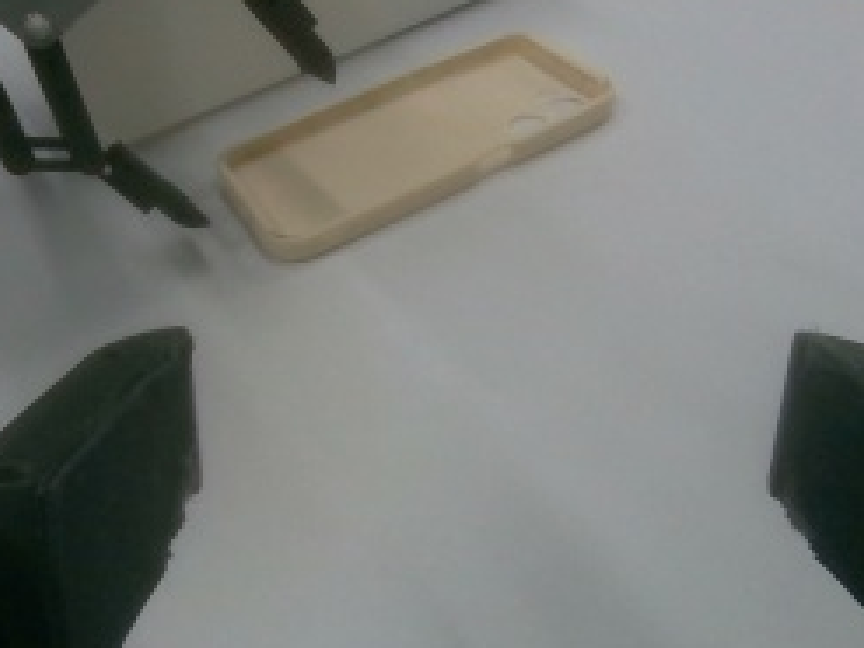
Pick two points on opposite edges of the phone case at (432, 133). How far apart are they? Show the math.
Actual span ≈ 17.6 cm
Edges: (240, 216), (588, 67)
Span in pixels = sqrt((588 - 240)^2 + (216 - 67)^2) = 379 px
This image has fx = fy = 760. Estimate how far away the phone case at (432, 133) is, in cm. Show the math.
Distance from the camera = focal length * actual span / span in pixels = 760 * 17.6 / 379 = 35.3 cm
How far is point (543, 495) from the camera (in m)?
0.218
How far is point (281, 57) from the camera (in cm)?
37.6
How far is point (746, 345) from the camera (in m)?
0.245
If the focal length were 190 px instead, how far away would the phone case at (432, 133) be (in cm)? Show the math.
Distance from the camera = focal length * actual span / span in pixels = 190 * 17.6 / 379 = 8.8 cm
